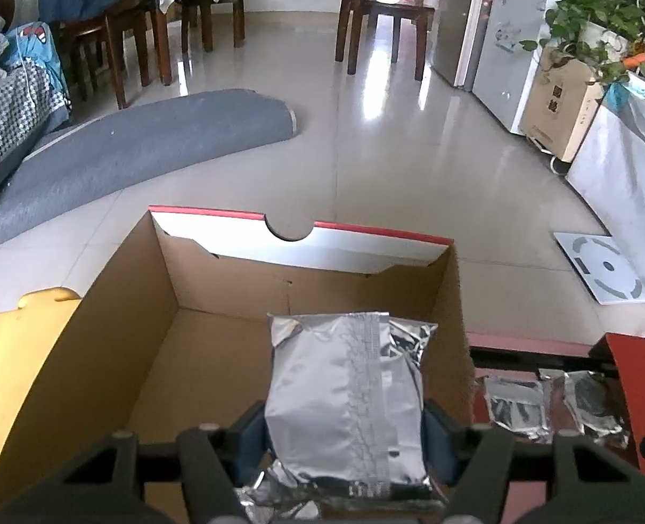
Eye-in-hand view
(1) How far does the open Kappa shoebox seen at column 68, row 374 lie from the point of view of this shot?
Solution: 21 cm.
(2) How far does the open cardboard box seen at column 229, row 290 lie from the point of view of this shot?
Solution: 34 cm.
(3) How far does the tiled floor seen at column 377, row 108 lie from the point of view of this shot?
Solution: 152 cm.
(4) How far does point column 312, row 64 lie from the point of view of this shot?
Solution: 201 cm.
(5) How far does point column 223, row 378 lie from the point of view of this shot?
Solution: 31 cm.
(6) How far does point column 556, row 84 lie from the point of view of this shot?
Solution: 112 cm.
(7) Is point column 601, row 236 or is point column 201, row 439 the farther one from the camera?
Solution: Point column 601, row 236.
